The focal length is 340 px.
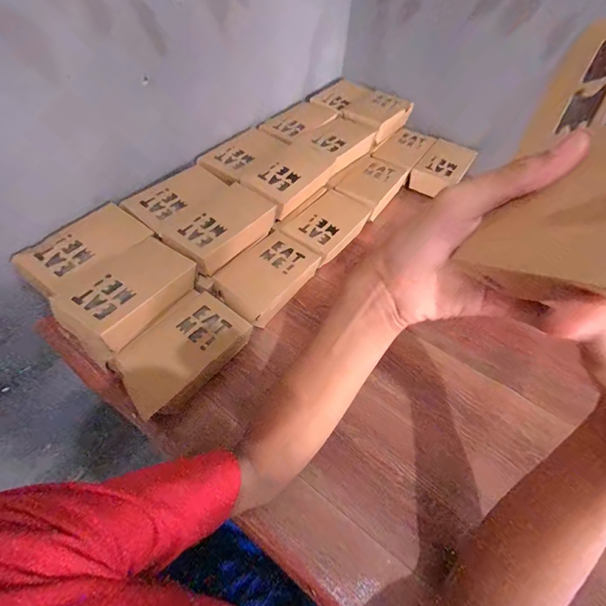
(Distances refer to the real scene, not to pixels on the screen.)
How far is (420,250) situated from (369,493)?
0.30 m

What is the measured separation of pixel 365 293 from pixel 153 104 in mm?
527

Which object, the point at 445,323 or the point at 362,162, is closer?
the point at 445,323

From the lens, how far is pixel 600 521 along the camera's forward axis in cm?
21.0

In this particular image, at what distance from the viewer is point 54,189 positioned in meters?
0.53

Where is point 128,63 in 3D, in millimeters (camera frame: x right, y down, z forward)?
(-243, -334, 478)

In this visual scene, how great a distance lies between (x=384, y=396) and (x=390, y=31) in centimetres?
72.9

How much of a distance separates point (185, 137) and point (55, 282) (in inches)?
14.78

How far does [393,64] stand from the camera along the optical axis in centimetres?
73.5

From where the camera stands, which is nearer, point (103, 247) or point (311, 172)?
point (103, 247)

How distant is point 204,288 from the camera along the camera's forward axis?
0.49 meters

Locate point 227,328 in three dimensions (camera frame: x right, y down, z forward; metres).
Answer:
(-0.099, 0.033, 0.449)

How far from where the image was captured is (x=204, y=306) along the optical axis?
465mm

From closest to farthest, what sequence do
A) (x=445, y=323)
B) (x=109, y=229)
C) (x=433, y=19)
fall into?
(x=109, y=229), (x=445, y=323), (x=433, y=19)

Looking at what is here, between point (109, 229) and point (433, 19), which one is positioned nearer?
point (109, 229)

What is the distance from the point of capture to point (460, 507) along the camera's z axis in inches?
14.16

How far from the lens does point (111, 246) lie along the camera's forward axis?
450mm

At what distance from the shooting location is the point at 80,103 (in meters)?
0.47

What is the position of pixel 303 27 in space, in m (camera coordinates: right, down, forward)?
(0.001, -0.516, 0.640)

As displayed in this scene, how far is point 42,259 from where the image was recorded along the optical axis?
1.416 feet

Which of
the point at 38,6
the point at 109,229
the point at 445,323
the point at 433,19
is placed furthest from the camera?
the point at 433,19

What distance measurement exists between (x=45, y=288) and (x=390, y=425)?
0.45 meters

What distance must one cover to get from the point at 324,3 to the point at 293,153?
30.2 cm
